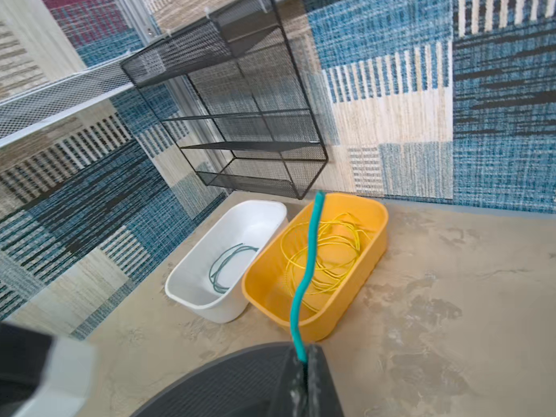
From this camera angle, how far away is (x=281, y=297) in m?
0.46

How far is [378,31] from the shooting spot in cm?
40.2

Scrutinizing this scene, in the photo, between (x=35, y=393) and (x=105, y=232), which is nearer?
(x=35, y=393)

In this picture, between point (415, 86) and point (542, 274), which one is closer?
point (542, 274)

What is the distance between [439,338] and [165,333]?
45.2 centimetres

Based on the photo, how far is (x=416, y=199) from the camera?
1.735 ft

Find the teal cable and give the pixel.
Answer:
[310,257]

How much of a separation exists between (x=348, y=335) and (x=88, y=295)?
60.6cm

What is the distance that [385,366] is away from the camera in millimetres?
318

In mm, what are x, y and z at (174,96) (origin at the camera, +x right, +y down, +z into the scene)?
(-268, -276, 752)

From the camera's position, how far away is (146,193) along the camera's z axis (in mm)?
737

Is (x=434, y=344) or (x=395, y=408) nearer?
(x=395, y=408)

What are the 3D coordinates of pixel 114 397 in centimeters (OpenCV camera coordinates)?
(-25.4, 28.0, 45.3)

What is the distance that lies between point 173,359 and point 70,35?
0.63 metres

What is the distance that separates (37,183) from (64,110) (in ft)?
0.48

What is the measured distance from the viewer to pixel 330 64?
48.0 cm

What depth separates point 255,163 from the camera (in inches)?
29.23

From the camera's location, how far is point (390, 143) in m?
0.50
